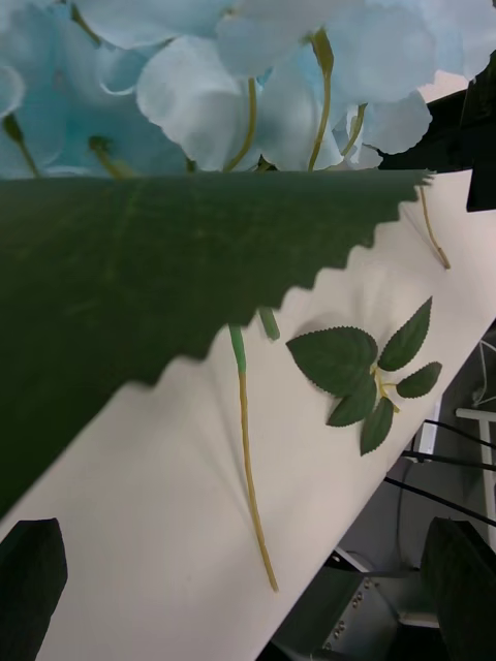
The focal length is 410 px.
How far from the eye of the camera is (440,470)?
2327mm

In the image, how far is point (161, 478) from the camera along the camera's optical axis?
17.2cm

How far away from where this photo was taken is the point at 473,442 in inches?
106.85

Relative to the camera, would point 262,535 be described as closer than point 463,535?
No

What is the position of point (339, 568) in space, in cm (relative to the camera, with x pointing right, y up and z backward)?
(10.8, -27.5, -46.4)

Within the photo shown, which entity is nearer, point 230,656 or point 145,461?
point 145,461

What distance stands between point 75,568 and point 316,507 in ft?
0.503

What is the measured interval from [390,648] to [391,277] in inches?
14.39

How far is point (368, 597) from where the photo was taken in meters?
0.396

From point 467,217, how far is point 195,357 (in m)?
0.422

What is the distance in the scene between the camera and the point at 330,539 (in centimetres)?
26.6

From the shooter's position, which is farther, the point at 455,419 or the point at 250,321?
the point at 455,419

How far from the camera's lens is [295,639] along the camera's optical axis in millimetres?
381

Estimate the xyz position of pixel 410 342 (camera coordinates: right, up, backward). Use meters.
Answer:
(0.118, -0.008, -0.289)

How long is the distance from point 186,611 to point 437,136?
0.276 meters

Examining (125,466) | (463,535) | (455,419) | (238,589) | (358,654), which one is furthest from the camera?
(455,419)

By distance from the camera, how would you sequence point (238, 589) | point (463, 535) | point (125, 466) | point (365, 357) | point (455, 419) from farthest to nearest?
point (455, 419) → point (365, 357) → point (238, 589) → point (125, 466) → point (463, 535)

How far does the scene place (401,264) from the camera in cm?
33.6

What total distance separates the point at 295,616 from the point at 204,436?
1.084 feet

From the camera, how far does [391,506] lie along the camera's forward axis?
6.240 ft

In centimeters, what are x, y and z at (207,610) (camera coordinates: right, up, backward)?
(-1.8, -13.4, -19.1)

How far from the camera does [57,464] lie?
0.141 metres
